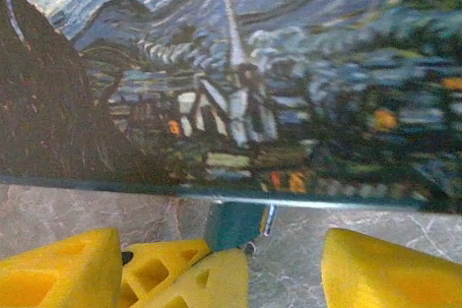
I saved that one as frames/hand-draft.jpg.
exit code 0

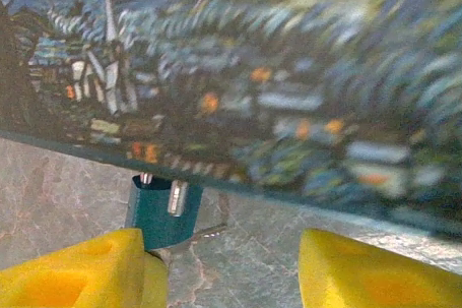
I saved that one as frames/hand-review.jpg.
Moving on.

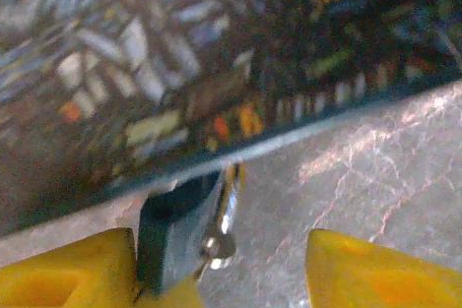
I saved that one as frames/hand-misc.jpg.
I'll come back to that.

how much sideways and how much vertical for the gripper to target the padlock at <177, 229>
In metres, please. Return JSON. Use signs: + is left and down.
{"left_m": 0.010, "down_m": -0.011}
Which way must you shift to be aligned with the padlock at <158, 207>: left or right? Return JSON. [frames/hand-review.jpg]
{"answer": "left"}
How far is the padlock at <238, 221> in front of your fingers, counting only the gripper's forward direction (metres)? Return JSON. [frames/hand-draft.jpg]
{"answer_m": 0.029}
